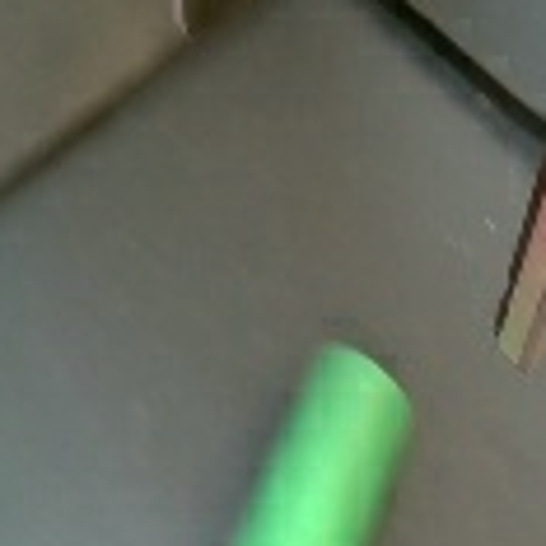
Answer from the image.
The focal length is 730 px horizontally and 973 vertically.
200 mm: is the surface at (x=301, y=329) farther than that from the camera? -> yes
Distance of the surface at (x=273, y=506) from the lens (mm)? -> By my estimate, the surface at (x=273, y=506) is 195 mm from the camera.
If I'm looking through this camera, how far away is the surface at (x=137, y=273) (mm)? -> Seen from the camera, the surface at (x=137, y=273) lies at a depth of 264 mm.
What's the spatial distance between the surface at (x=417, y=189) and the surface at (x=273, y=506) (mm)? -> A straight line from the surface at (x=417, y=189) to the surface at (x=273, y=506) would be 126 mm long.
does the surface at (x=478, y=329) exceed 600 mm in distance from the camera -> no
How far apart are the surface at (x=49, y=301) and the surface at (x=478, y=329) in real space, point to point (mm)? -> distance from the surface at (x=49, y=301) to the surface at (x=478, y=329) is roughly 150 mm
